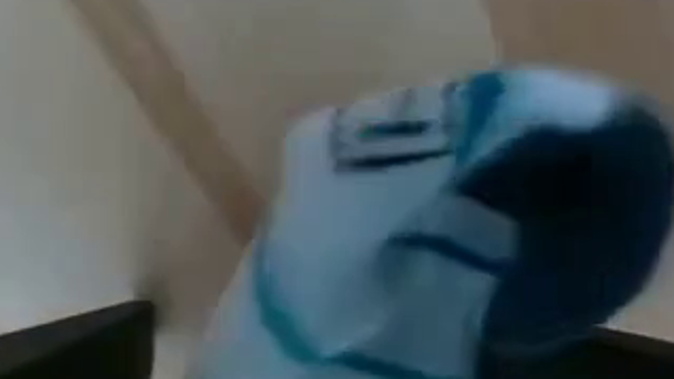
**Question:** 4.3 cm — is point (227,214) closer than that to the camera?
1: No
2: Yes
**Answer:** 1: No

**Question:** Say how far point (649,164) is from point (227,214).
1: 5.4 cm
2: 1.6 cm
3: 0.9 cm
4: 3.0 cm
**Answer:** 1: 5.4 cm

**Question:** What's the spatial distance between point (9,170) and point (547,358)?
1: 7.6 cm
2: 12.3 cm
**Answer:** 1: 7.6 cm

